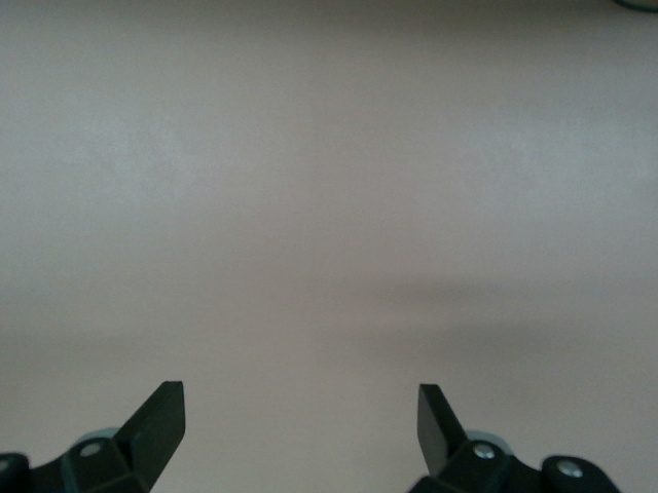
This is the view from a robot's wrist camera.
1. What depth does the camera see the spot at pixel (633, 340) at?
It's 0.583 m away.
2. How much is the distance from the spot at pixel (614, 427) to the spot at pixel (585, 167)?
Close to 0.394 m.
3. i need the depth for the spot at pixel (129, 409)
About 0.556 m from the camera.
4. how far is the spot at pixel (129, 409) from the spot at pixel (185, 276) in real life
About 0.208 m apart.
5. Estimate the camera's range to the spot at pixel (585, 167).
Looks like 0.552 m.
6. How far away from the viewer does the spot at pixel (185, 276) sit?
0.540 m from the camera.
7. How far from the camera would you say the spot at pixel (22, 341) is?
It's about 0.538 m away.
